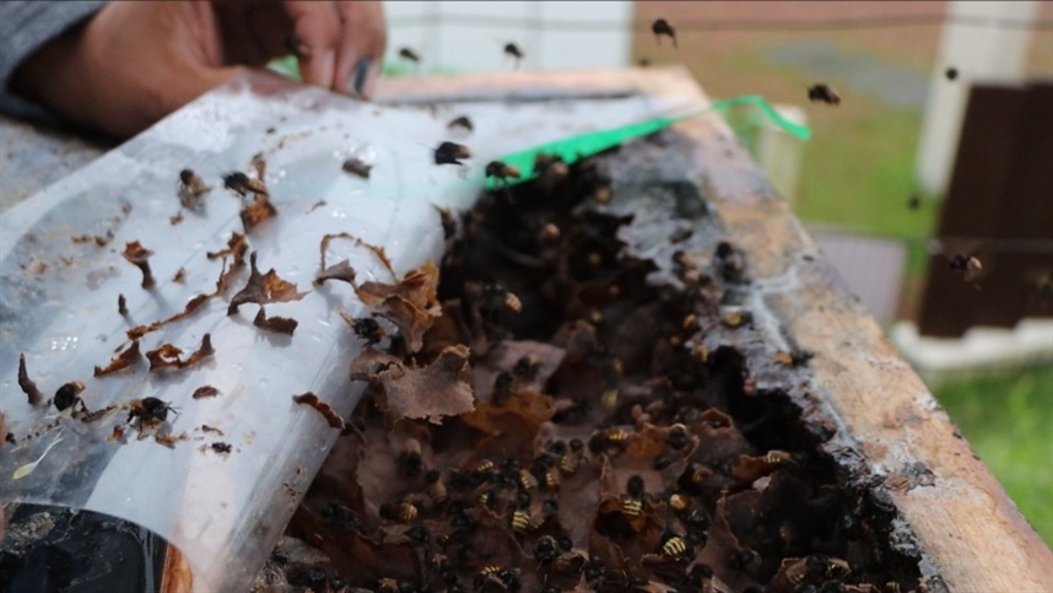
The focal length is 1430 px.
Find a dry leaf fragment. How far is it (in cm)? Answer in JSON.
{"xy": [419, 384], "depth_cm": 44.5}
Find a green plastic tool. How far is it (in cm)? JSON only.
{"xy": [626, 134], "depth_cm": 61.9}
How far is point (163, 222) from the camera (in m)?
0.49
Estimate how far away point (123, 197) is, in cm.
49.9
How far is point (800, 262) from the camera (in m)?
0.54
